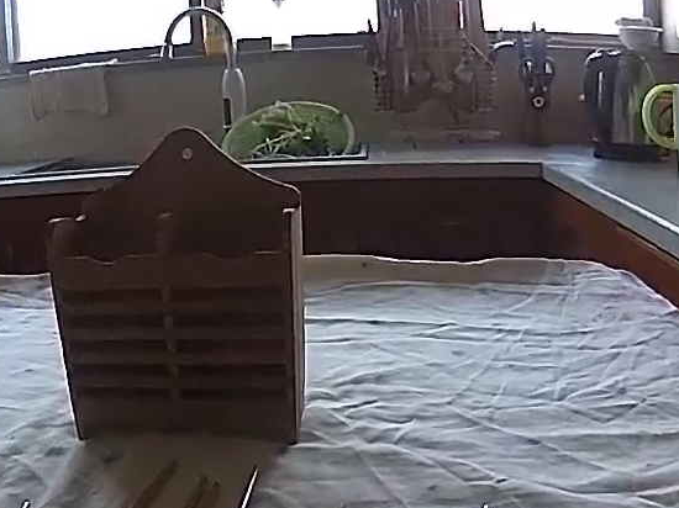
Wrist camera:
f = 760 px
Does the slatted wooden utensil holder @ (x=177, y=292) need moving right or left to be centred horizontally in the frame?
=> right
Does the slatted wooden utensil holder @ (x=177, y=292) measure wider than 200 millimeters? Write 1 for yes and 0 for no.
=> 0
